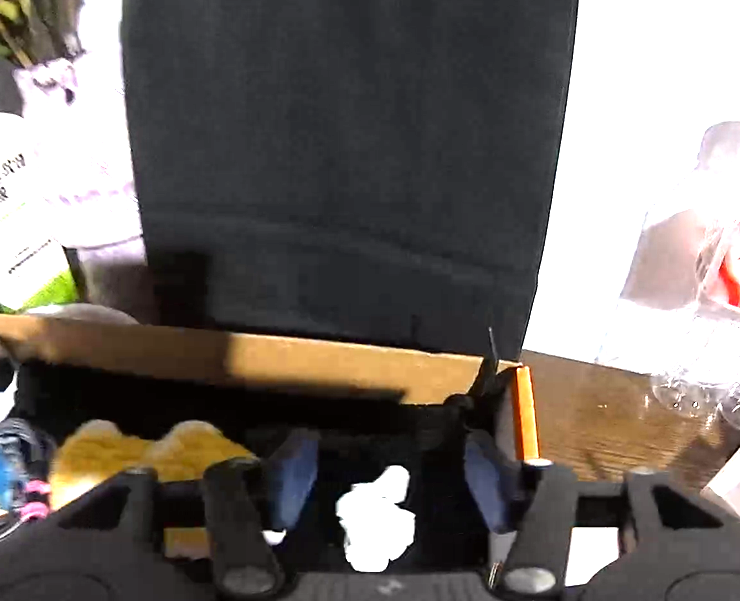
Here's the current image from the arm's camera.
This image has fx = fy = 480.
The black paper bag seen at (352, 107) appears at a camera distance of 21.2 centimeters.
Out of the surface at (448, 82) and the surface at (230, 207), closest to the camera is the surface at (448, 82).
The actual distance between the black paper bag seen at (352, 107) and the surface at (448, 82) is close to 4.9 centimeters.
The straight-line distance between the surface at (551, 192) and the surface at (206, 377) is 18.9 centimeters.
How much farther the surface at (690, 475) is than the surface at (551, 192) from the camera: 6.9 centimeters.
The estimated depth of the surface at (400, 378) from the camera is 21.6 centimeters.
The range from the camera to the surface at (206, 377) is 23.7 centimeters.
